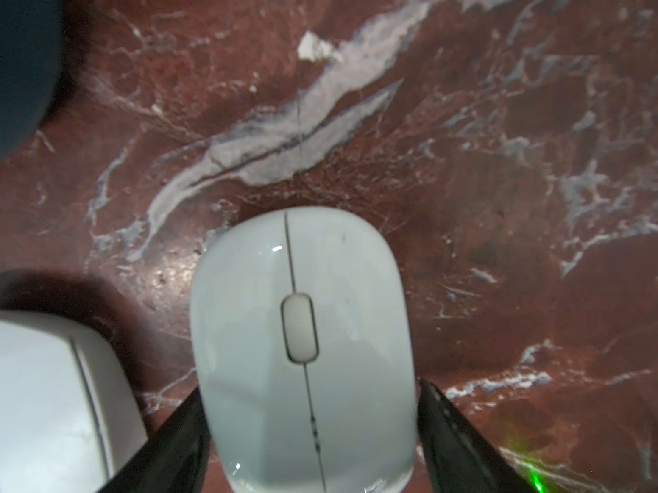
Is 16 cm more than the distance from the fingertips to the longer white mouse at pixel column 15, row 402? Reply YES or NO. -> YES
